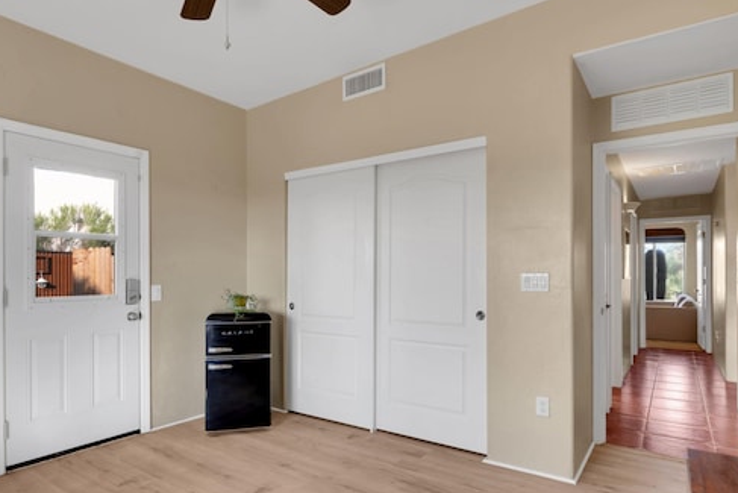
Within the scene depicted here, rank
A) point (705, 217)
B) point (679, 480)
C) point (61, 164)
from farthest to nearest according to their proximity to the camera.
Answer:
point (705, 217) → point (61, 164) → point (679, 480)

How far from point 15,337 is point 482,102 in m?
3.39

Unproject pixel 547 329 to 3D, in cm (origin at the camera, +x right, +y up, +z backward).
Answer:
(108, -51, -273)

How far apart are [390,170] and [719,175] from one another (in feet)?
15.9

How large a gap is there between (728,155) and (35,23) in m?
5.96

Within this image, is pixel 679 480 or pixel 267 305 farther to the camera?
pixel 267 305

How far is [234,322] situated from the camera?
3.52 m

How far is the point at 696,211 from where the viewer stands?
23.9 feet

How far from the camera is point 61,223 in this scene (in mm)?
3139

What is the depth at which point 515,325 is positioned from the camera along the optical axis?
2843 mm

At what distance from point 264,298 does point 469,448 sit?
224 cm

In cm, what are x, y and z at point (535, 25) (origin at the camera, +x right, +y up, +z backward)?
(102, 135, -288)

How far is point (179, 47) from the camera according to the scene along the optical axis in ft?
11.0

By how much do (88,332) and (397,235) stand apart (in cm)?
236

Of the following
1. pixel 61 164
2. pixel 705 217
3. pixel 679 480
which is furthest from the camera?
pixel 705 217

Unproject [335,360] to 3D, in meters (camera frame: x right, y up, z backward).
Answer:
(-0.28, -0.96, -3.74)

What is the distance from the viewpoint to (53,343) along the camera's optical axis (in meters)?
3.04

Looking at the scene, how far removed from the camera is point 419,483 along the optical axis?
8.56 ft

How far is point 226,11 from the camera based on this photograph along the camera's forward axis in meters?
2.89

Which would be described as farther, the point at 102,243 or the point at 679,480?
the point at 102,243

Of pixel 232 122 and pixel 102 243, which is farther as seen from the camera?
pixel 232 122

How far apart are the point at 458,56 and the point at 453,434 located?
8.56ft

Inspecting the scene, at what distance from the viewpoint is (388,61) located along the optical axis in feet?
11.5
